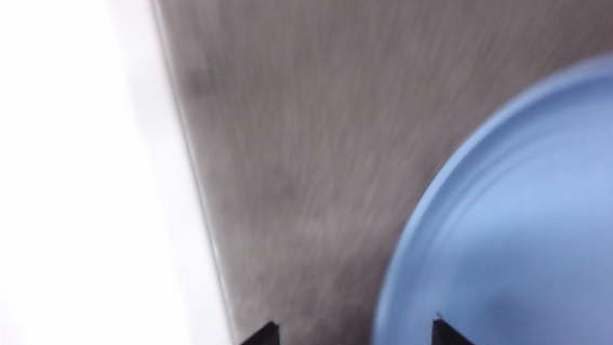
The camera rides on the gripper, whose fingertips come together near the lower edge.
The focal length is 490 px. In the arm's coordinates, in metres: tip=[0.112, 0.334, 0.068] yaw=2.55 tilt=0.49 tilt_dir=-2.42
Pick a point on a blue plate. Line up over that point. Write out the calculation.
Blue plate: pixel (546, 241)
Going straight down, the gripper lands at: (339, 320)
Offset right in the picture ≈ 0.073 m
Offset up in the picture ≈ 0.027 m
Picture right, in the arm's axes = (cos(yaw), sin(yaw)) = (cos(2.55), sin(2.55)) = (-0.830, 0.558)
Picture up, in the arm's axes = (-sin(yaw), cos(yaw)) = (-0.558, -0.830)
Move = offset right · picture right + offset up · picture up = 0.073 · (-0.830, 0.558) + 0.027 · (-0.558, -0.830) = (-0.076, 0.018) m
Target = tip + move = (0.112, 0.334) + (-0.076, 0.018) = (0.036, 0.352) m
Distance to move = √((-0.076)² + 0.018²) = 0.078 m
Lined up already (within 0.02 m)? 0.078 ≥ 0.02, so no
